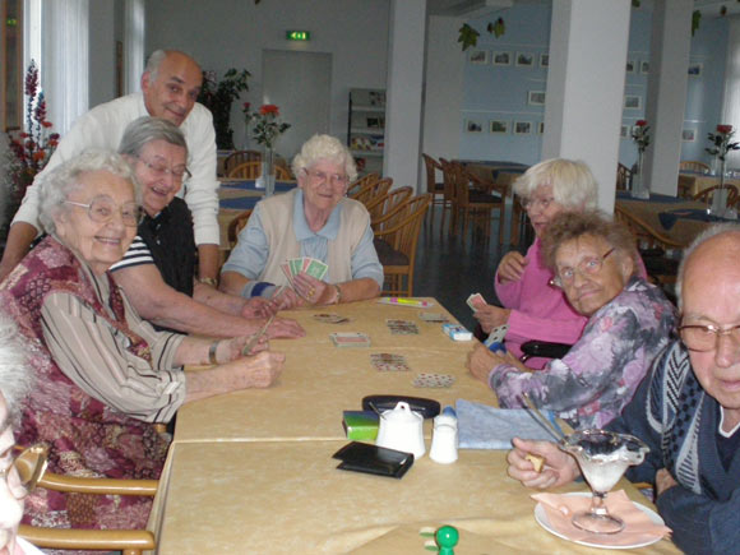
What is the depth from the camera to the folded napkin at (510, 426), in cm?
187.8
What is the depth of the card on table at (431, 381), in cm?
226.4
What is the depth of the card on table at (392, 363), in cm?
243.8
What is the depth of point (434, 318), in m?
3.07
